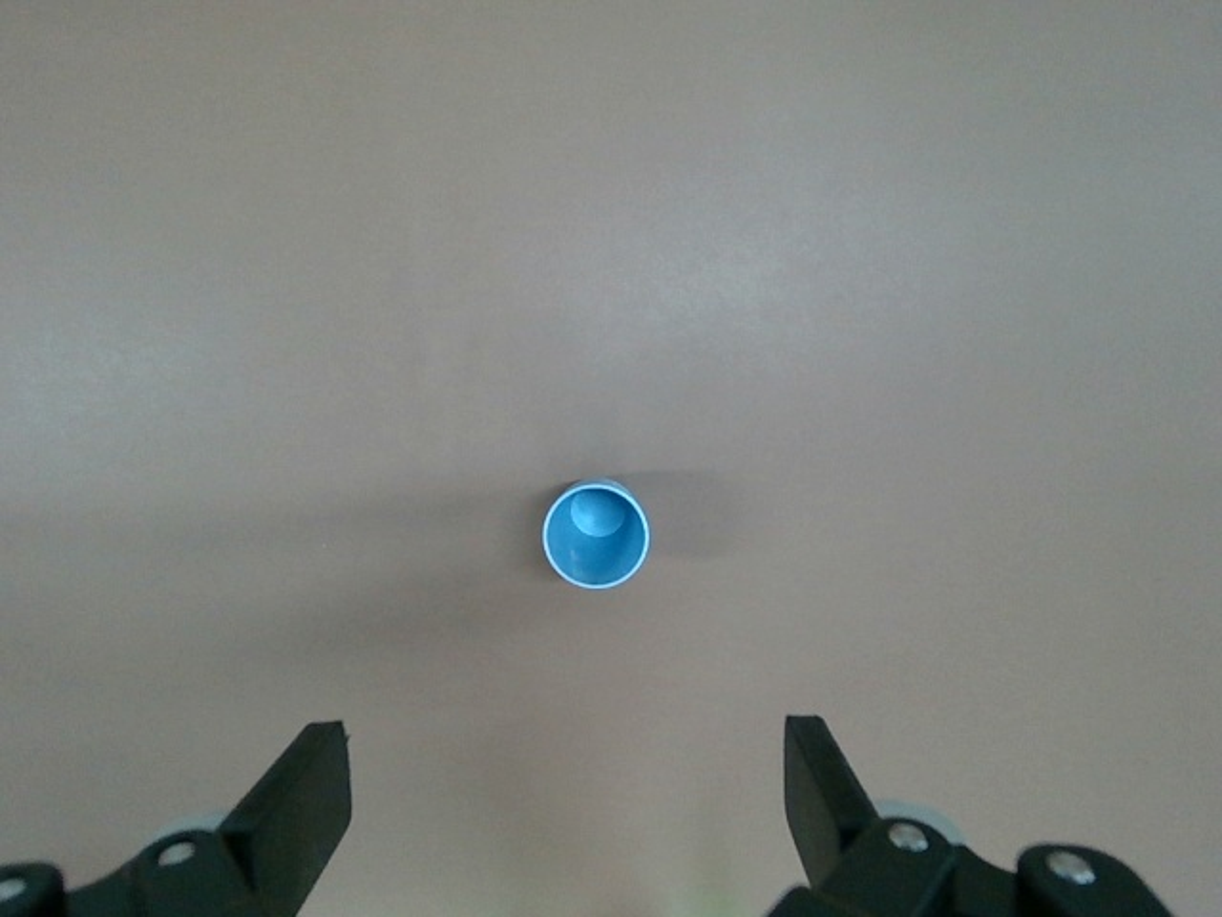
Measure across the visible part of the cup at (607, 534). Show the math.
Actual span ≈ 8.7 cm
Endpoints: (543, 534), (648, 534)
Span in the image = 648 - 543 = 105 px
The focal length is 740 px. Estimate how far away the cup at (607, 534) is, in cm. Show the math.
Distance from the camera = focal length * actual span / span in the image = 740 * 8.7 / 105 = 61.3 cm
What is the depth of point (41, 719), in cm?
68.5
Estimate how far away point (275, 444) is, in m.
0.644
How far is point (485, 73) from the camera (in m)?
0.597
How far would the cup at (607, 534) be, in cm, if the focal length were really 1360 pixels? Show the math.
Distance from the camera = focal length * actual span / span in the image = 1360 * 8.7 / 105 = 112.7 cm
